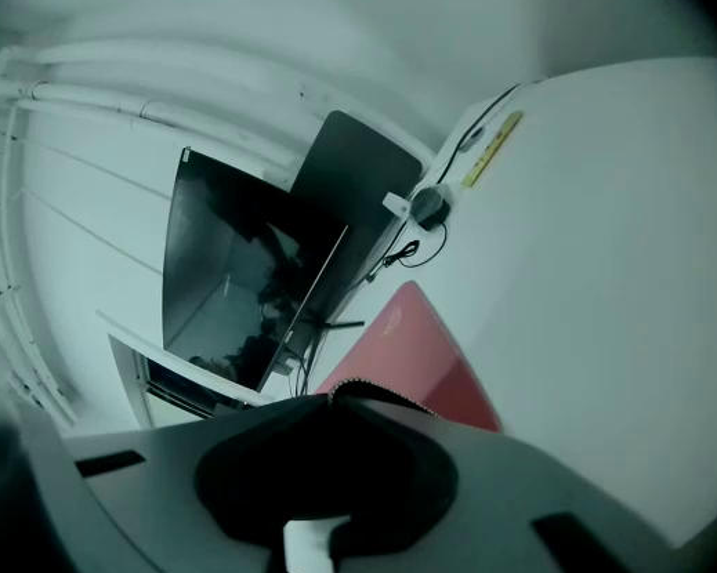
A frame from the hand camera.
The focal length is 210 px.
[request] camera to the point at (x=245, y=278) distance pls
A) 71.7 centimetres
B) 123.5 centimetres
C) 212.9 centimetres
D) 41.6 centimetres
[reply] D
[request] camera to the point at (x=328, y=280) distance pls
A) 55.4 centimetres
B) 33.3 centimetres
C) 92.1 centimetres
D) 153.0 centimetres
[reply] A
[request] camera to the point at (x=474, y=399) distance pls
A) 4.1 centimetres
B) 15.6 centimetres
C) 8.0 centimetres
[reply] B
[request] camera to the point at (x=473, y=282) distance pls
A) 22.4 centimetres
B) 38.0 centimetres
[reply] A
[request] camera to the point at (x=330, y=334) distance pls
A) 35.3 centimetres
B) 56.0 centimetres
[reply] B
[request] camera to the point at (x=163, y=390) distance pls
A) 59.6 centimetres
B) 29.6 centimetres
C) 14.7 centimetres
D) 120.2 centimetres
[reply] D
